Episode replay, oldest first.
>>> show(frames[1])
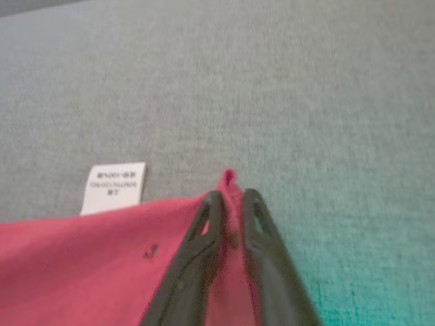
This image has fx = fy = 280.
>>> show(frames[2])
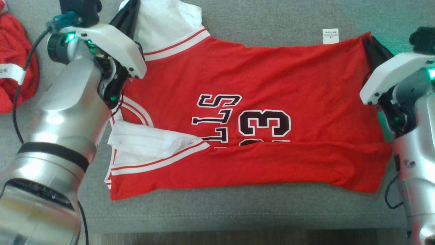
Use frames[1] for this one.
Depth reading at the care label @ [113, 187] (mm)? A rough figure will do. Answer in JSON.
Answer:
{"estimate_mm": 127}
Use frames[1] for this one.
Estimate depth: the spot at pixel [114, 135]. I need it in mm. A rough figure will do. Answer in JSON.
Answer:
{"estimate_mm": 143}
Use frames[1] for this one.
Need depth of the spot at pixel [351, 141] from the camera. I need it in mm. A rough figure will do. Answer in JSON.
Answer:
{"estimate_mm": 118}
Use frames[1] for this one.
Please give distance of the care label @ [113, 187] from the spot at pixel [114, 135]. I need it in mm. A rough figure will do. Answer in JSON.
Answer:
{"estimate_mm": 30}
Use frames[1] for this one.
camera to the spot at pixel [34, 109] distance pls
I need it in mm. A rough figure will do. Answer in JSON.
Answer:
{"estimate_mm": 167}
